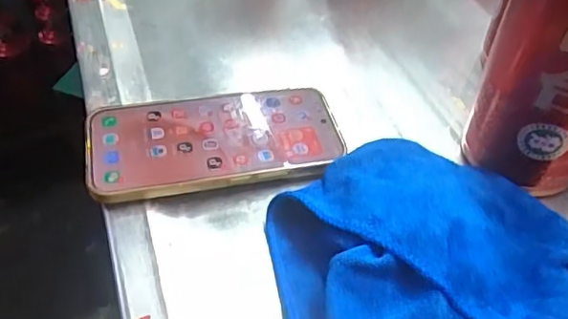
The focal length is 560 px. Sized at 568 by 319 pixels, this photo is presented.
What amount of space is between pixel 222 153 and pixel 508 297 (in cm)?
18.1

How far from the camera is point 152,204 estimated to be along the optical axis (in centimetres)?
33.4

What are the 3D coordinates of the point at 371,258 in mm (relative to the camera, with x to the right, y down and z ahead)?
(43, 49, 279)

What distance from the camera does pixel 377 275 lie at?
0.912 ft

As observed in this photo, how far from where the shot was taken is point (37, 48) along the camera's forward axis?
3.720 ft

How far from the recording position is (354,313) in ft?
0.894

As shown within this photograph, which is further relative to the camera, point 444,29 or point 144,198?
point 444,29

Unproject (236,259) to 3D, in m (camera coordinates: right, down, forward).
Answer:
(-0.028, 0.060, 0.336)

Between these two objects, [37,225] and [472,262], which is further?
[37,225]

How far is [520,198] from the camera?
323 mm

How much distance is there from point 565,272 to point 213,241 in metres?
0.194

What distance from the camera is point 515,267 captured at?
0.990 ft

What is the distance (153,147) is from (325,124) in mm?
112

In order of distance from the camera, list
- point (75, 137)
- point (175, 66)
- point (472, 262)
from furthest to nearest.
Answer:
1. point (75, 137)
2. point (175, 66)
3. point (472, 262)

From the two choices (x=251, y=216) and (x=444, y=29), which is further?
(x=444, y=29)

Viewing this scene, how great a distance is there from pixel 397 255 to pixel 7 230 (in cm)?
107.1

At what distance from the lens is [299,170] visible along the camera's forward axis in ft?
1.138

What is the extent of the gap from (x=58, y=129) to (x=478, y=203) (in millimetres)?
993

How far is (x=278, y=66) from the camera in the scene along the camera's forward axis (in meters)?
0.434

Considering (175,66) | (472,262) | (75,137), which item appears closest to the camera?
(472,262)

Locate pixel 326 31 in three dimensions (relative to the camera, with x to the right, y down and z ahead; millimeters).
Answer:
(35, -105, 463)

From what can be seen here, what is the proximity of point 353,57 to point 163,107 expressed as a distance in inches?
6.12

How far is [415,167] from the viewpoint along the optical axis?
0.309m
